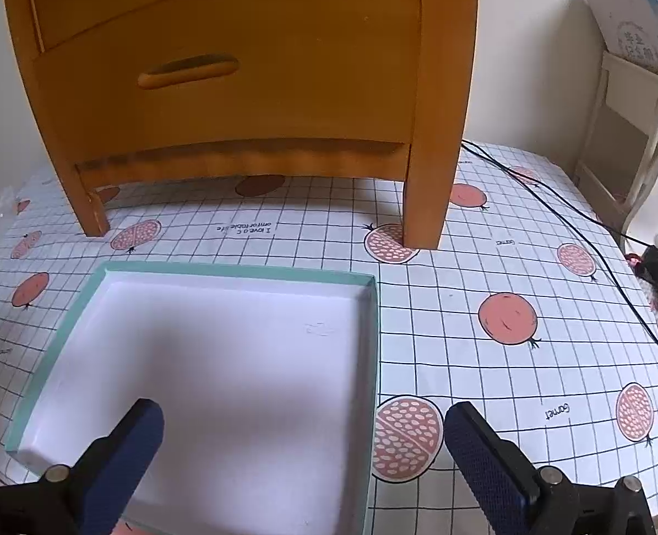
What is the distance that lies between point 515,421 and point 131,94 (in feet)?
1.455

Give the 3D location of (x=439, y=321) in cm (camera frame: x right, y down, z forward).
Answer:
(10.1, 4.8, 29.5)

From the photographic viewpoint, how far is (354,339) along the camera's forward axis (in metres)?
0.279

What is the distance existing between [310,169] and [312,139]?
33 mm

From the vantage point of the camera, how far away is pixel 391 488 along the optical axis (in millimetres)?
190

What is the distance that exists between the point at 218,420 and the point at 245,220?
25.3 cm

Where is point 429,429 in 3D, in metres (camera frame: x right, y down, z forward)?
(0.077, 0.117, 0.221)

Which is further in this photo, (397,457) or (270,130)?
(270,130)

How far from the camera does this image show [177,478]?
187 millimetres

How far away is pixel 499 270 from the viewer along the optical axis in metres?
0.344

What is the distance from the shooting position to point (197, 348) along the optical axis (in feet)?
0.880

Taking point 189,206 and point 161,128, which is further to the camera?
point 189,206

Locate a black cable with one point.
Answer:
(575,230)

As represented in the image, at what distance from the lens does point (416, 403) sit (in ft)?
0.780

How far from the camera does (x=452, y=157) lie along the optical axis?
28.8 cm

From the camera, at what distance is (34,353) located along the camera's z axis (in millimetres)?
256

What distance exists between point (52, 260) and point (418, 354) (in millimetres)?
490

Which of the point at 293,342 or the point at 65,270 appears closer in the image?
the point at 293,342
